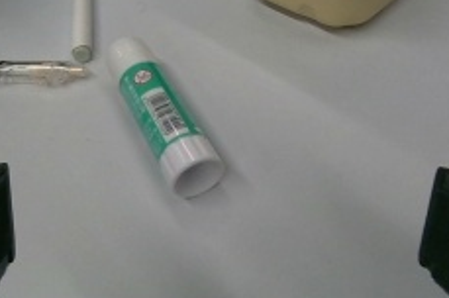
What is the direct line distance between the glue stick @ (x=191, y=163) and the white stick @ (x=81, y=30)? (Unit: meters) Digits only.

0.143

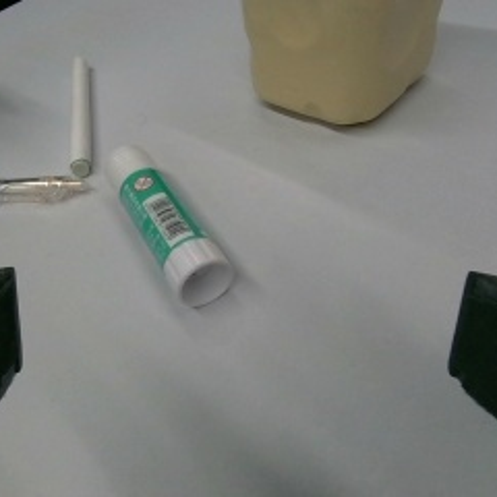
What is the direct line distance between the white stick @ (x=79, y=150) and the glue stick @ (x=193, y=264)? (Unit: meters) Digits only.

0.135

